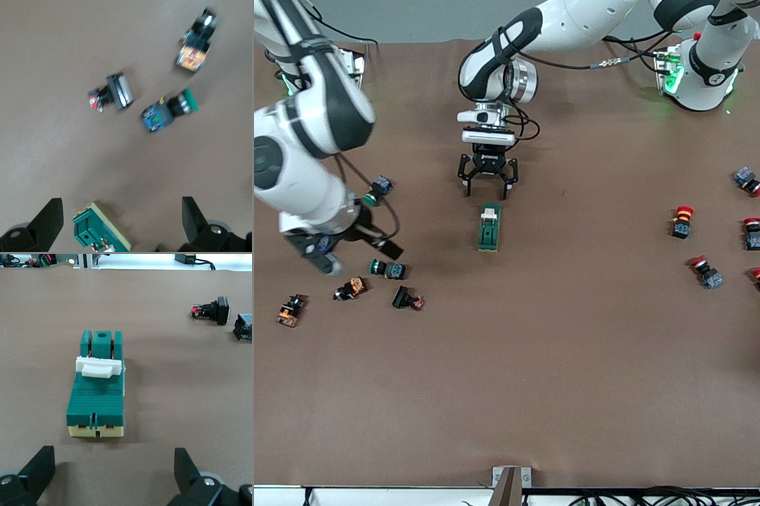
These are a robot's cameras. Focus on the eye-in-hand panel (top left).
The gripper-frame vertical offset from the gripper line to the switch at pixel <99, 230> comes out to 14.1 centimeters down.
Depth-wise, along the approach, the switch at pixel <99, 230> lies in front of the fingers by 17.3 centimeters.
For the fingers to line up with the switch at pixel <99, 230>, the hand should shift 5.1 centimeters to the left.
